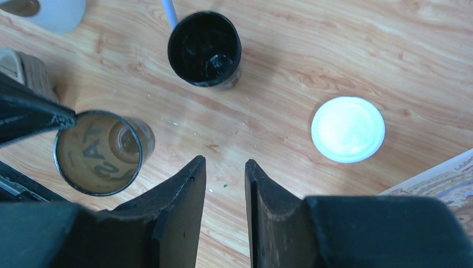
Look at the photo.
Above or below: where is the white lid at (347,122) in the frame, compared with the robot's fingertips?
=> above
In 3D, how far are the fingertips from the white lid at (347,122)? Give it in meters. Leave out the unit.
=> 0.257
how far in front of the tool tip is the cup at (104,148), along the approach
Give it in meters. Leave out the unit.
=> 0.085
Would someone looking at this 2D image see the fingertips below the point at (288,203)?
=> no
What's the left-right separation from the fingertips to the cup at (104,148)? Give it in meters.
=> 0.149 to the left
